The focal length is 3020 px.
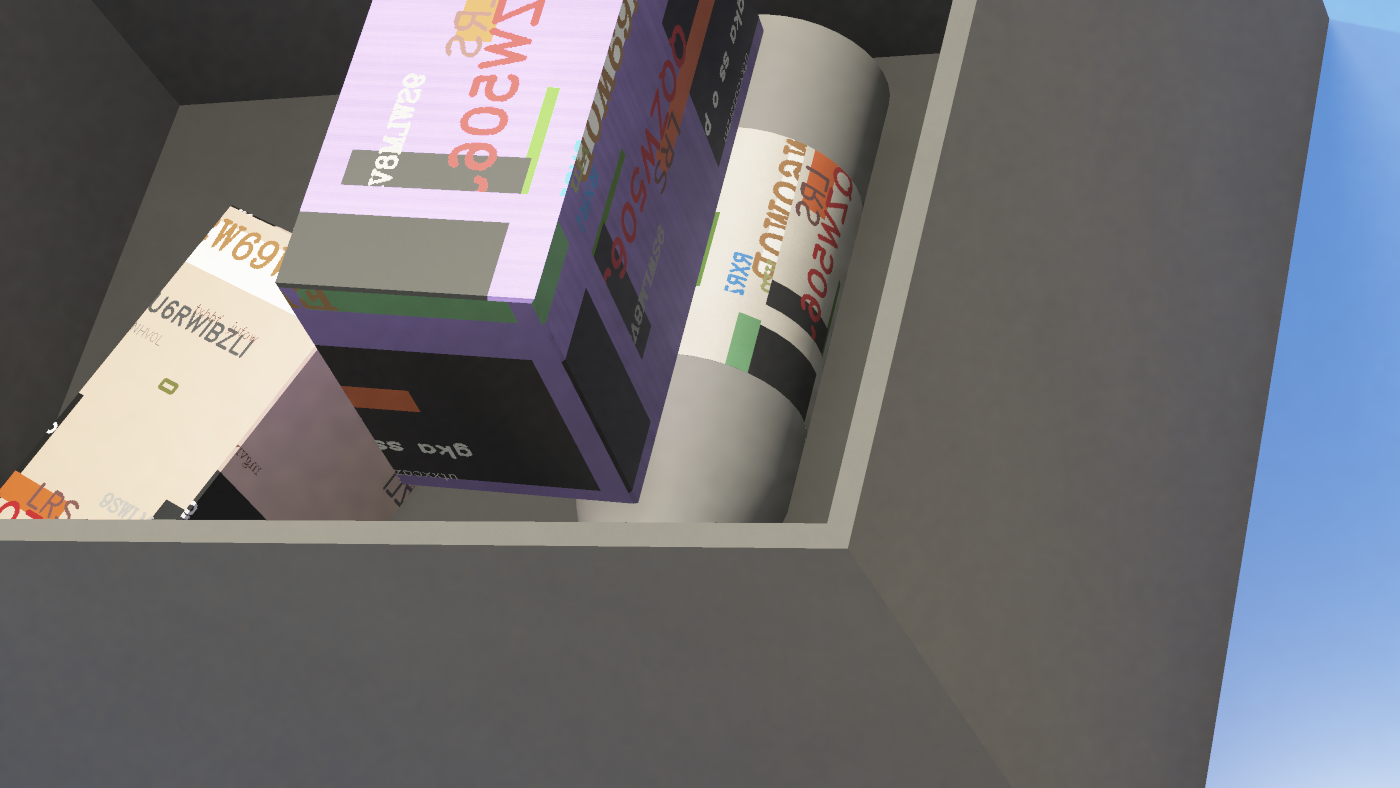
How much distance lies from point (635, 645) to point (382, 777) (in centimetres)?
11.9

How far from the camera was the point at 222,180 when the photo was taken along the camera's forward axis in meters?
0.998

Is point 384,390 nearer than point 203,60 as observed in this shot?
Yes

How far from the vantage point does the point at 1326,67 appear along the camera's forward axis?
0.849 m

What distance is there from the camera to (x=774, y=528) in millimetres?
555

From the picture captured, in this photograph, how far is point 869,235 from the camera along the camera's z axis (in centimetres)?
87.6

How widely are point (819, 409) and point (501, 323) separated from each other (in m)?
0.160

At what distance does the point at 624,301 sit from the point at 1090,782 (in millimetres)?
177

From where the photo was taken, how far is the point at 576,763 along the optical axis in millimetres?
663

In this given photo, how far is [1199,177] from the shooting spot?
743 mm

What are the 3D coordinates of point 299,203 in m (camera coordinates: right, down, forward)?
(-0.130, -0.062, 0.978)

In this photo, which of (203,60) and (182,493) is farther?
(203,60)

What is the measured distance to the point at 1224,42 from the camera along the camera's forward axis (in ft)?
2.507

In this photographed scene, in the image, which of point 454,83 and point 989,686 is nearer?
point 989,686

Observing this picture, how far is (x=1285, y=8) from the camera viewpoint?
2.678 feet

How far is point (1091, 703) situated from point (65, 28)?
0.463m

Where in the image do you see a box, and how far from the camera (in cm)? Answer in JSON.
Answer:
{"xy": [519, 230], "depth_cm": 71.1}

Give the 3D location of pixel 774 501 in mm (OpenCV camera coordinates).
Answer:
(20, 29, 800)
